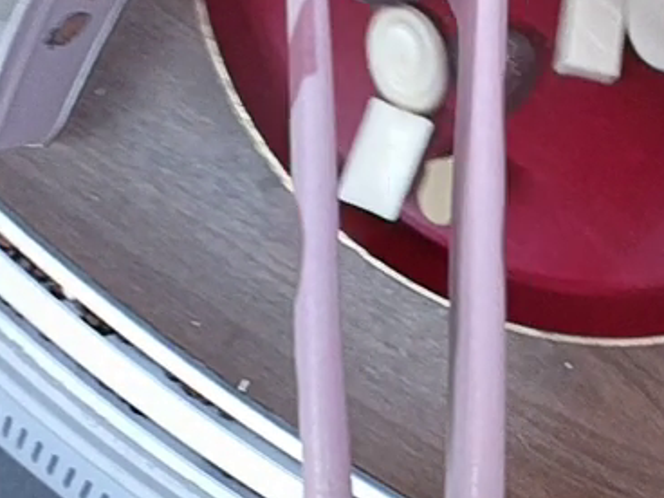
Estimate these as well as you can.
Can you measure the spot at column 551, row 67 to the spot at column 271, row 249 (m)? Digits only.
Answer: 0.125
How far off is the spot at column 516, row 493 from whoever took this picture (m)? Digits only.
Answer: 0.247
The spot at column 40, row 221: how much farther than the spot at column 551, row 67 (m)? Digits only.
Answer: 0.061
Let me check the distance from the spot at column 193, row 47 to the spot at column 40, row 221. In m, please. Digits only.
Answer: 0.108
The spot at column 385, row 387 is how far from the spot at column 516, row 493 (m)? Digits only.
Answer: 0.079
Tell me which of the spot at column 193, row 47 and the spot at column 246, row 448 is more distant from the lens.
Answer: spot at column 246, row 448
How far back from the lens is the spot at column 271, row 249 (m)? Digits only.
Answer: 0.239
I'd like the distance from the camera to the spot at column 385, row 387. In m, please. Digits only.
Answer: 0.245
